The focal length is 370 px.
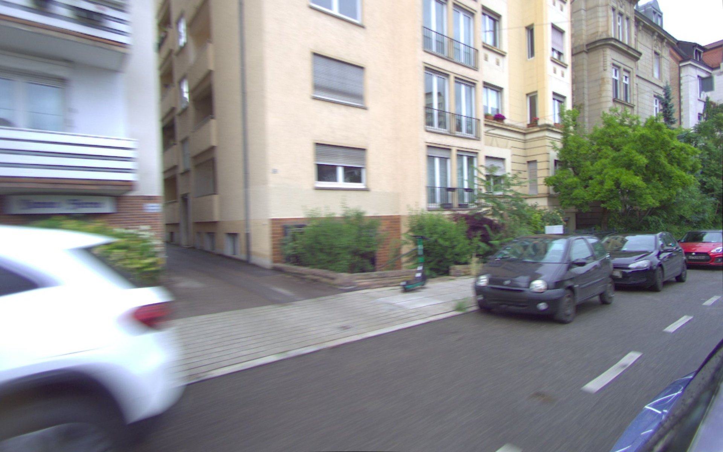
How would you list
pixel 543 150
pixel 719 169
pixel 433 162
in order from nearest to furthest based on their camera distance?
pixel 433 162 < pixel 543 150 < pixel 719 169

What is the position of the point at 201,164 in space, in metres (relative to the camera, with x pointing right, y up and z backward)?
(-6.55, 2.32, -15.78)

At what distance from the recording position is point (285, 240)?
1096 cm

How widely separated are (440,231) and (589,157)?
1395 centimetres

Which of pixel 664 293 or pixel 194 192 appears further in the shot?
pixel 194 192

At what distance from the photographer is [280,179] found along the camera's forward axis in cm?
1136

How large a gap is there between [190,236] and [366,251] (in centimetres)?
1111

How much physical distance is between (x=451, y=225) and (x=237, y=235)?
24.8 ft

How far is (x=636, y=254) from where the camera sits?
9.32 meters

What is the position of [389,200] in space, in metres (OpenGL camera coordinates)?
(1.25, 0.76, -14.11)

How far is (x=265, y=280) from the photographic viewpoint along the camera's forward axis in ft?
30.9

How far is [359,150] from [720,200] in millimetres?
32065

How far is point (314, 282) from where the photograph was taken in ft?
29.9

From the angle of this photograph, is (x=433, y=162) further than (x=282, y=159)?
Yes

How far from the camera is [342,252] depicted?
903 centimetres

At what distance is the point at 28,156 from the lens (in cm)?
678

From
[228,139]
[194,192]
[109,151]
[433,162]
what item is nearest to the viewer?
[109,151]

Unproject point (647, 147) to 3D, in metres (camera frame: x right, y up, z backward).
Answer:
(12.38, 3.04, -15.92)

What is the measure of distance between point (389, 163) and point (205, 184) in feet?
28.7

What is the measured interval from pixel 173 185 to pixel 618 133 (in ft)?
78.0

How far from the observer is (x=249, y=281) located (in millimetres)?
9123

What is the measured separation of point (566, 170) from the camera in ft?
60.3

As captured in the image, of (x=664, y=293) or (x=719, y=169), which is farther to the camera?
(x=719, y=169)
